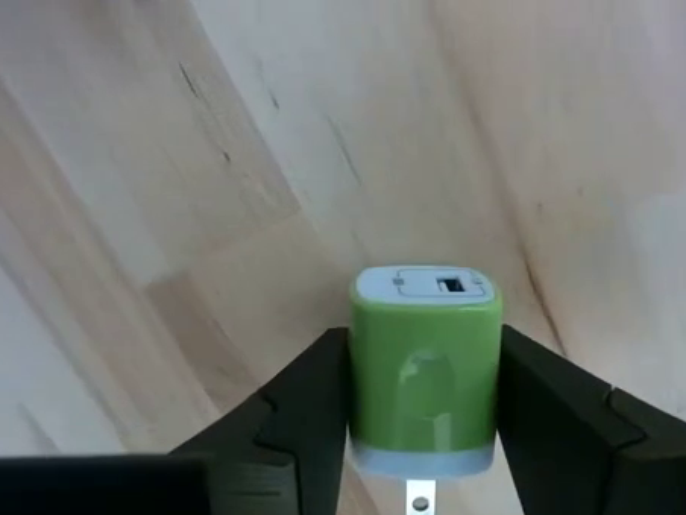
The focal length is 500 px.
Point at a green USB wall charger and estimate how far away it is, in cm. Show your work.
Pixel: (427, 372)
Endpoints: (353, 392), (493, 397)
Size in the image = √((493 - 353)² + (397 - 392)²) = 140 px
Physical size ≈ 2.6 cm
Distance from the camera = focal length · physical size / size in the image = 500 · 2.6 / 140 = 9.3 cm
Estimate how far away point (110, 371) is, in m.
0.123
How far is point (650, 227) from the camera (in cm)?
11.1
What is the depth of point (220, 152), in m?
0.108
